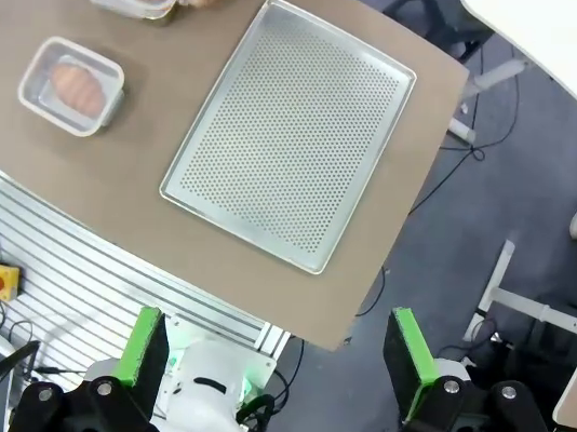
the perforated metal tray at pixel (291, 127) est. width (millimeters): 307
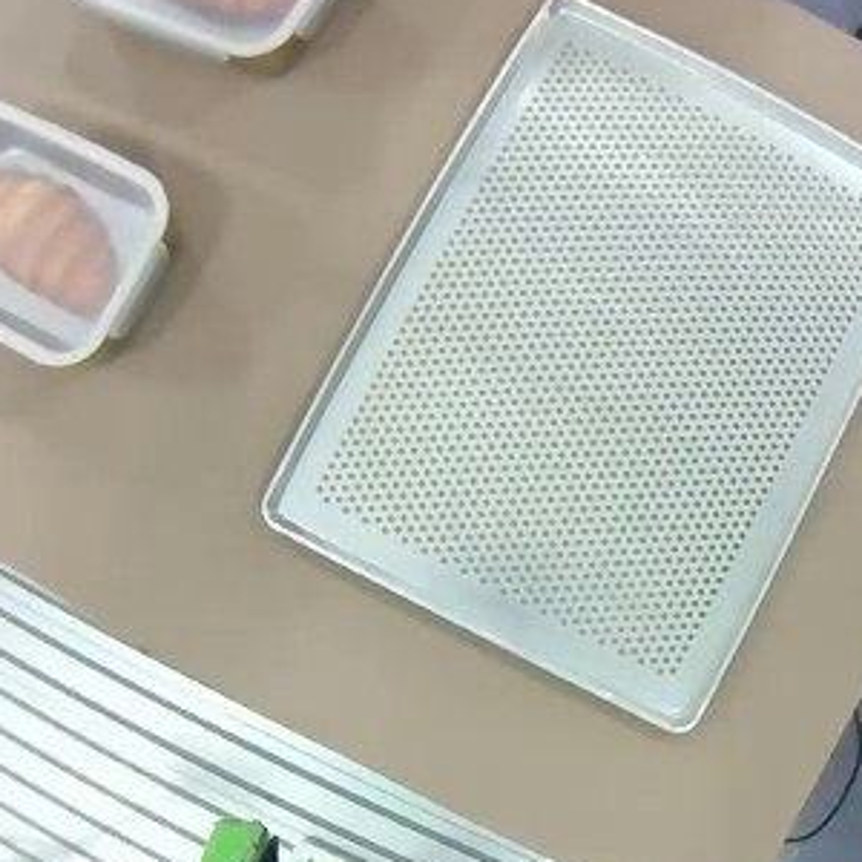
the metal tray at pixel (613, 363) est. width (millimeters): 309
